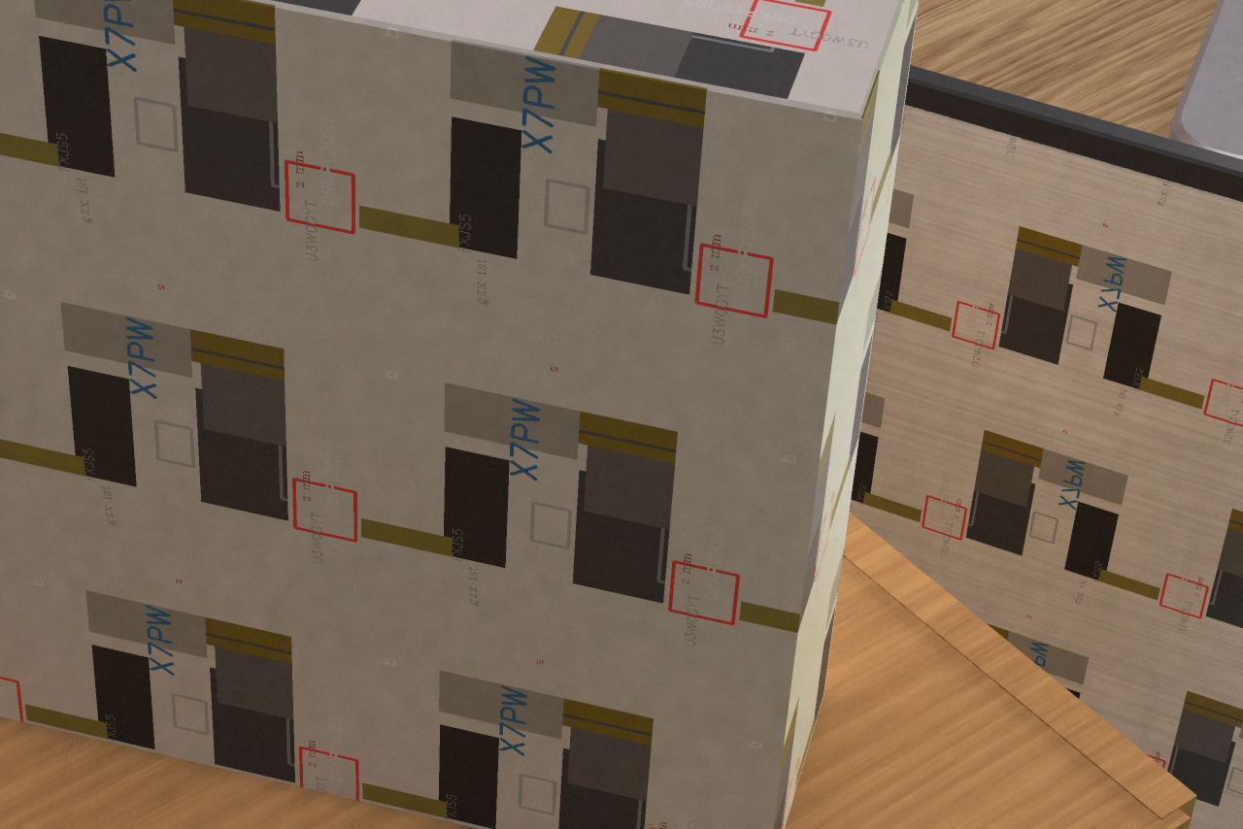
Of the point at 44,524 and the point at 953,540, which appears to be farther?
the point at 953,540

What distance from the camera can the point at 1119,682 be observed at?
0.991 metres

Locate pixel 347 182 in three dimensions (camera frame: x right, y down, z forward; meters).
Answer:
(-0.050, -0.042, 0.558)

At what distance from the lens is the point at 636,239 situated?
54.9 cm

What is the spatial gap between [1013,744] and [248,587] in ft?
0.590

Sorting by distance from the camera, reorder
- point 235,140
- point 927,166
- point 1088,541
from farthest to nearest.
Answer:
point 1088,541 > point 927,166 > point 235,140

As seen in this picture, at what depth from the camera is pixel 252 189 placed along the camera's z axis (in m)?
0.565

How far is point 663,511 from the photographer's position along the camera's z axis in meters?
0.590

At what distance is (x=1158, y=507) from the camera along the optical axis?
3.086ft

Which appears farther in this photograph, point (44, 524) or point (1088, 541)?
point (1088, 541)

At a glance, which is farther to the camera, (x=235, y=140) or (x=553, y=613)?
(x=553, y=613)

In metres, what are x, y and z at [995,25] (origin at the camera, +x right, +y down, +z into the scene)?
(0.391, -0.406, 3.196)

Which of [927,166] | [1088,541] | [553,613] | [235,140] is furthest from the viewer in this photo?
[1088,541]

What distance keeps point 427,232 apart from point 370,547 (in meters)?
0.083

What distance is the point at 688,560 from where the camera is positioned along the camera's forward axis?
59.6cm

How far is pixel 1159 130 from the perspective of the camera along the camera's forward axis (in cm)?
306.8

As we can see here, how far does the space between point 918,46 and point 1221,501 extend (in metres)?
2.271

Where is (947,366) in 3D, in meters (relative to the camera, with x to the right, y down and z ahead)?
(0.100, -0.015, 0.942)

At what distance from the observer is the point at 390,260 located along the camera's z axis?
0.567 meters

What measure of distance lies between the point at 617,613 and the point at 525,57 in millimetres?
130

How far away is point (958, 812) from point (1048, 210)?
0.267 m

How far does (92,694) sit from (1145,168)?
0.357 meters

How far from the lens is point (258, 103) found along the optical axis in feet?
1.811
